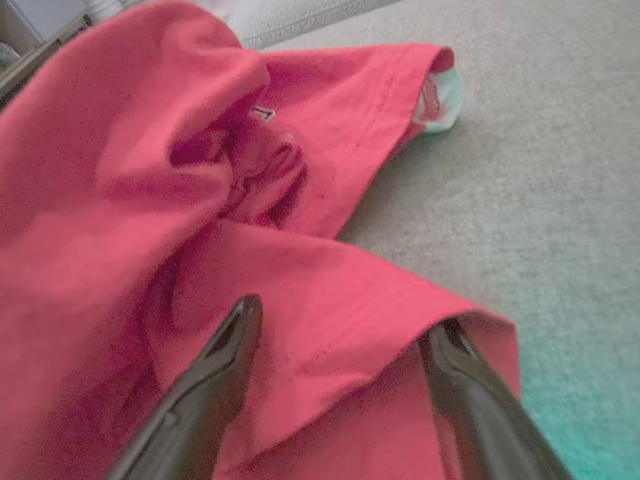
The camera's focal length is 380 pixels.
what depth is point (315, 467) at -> about 90 mm
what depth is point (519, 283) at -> about 108 mm
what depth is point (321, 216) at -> about 127 mm
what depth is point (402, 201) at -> about 139 mm
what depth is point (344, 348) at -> about 91 mm
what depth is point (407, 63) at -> about 138 mm
